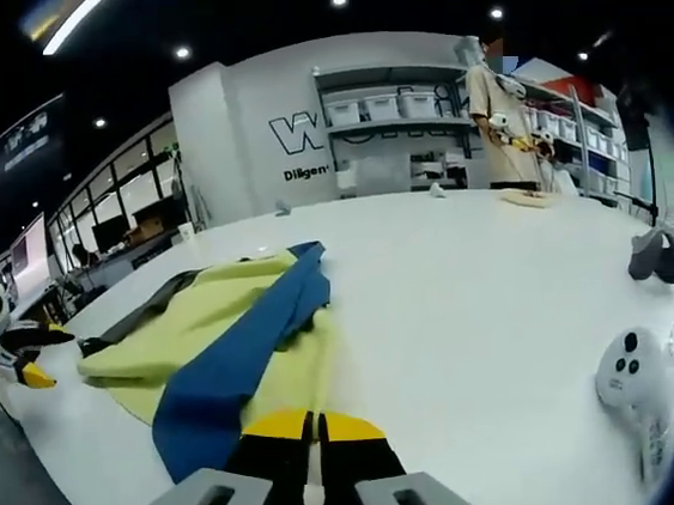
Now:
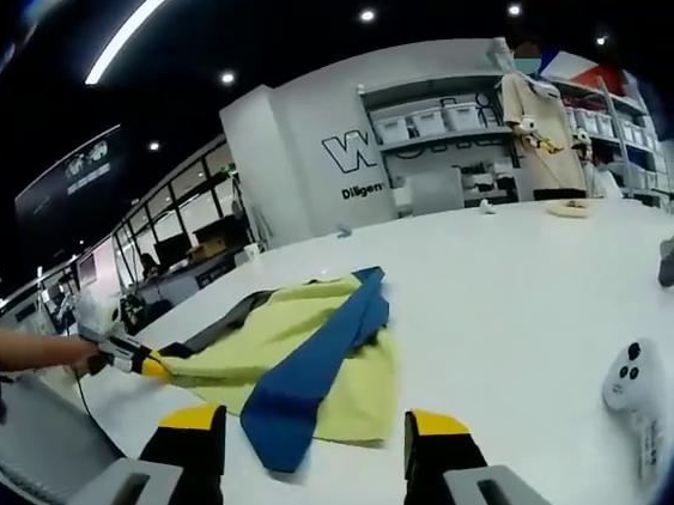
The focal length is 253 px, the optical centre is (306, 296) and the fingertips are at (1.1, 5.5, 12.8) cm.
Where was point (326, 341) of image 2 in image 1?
[252, 328]
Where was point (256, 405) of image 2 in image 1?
[167, 410]
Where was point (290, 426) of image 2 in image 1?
[206, 435]
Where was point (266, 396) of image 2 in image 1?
[178, 399]
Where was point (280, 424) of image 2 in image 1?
[195, 432]
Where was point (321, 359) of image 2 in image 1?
[246, 349]
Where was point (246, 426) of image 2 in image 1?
[156, 437]
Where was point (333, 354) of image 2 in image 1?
[261, 343]
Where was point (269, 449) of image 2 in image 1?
[181, 465]
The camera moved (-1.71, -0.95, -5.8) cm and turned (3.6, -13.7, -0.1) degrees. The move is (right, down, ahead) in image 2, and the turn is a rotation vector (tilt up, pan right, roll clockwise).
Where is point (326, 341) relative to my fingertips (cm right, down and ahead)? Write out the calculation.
In image 1: (252, 328)
Lens distortion: small
Without the rotation = (252, 328) rotated by (-3.6, 13.7, 0.1) degrees = (313, 343)
Parallax in x = 313 - 326 = -13 px
Pixels from centre = 313 - 306 = 7 px
Depth = (focal length * move right - pixels from centre * move ahead) / parallax = (253 * (-1.71) - 7 * (-5.8)) / (-13) = (-432.63 - (-40.6)) / (-13) = -392.03 / (-13) = 30.2 cm
Right of the camera = (x - centre x) * depth / focal length = (326 - 306) * 30.2 / 253 = 2.4 cm
Down from the camera = (y - centre y) * depth / focal length = (341 - 296) * 30.2 / 253 = 5.4 cm
Offset = (right, down, depth) - fingertips = (2.4, 5.4, 30.2) - (1.1, 5.5, 12.8) = (1.3, -0.1, 17.4) cm
Would the fingertips close on that exact spot? no
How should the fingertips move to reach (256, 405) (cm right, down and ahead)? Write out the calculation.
In image 1: (167, 410)
Lens distortion: too large to triangulate
Estimated depth ~ 23.3 cm
Right of the camera ~ -5.0 cm
Down from the camera ~ 10.8 cm
Offset = (right, down, depth) - fingertips = (-5.0, 10.8, 23.3) - (1.1, 5.5, 12.8) = (-6.1, 5.3, 10.5) cm
Would the fingertips close on that exact spot? no
